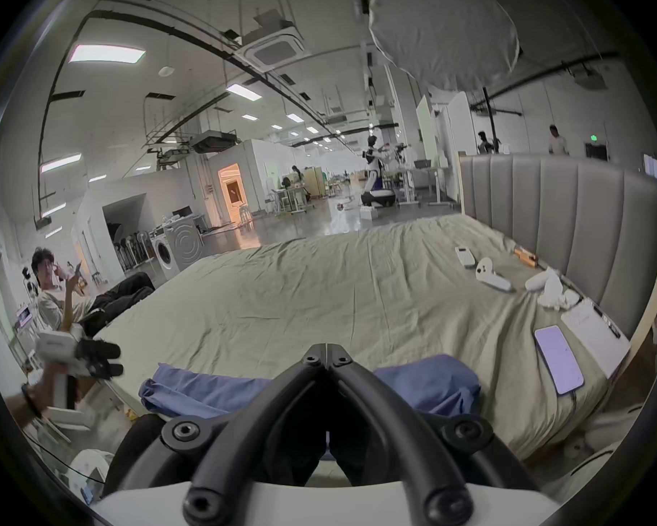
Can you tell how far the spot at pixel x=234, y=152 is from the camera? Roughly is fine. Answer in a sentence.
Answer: It's roughly 650 cm from the lens.
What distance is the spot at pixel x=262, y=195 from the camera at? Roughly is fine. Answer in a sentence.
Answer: I'd say 698 cm.
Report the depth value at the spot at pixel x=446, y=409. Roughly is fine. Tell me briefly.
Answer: 19 cm or so.
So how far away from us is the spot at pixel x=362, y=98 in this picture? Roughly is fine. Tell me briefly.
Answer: Roughly 606 cm from the viewpoint.
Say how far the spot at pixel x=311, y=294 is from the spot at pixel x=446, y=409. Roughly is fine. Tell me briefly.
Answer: approx 49 cm
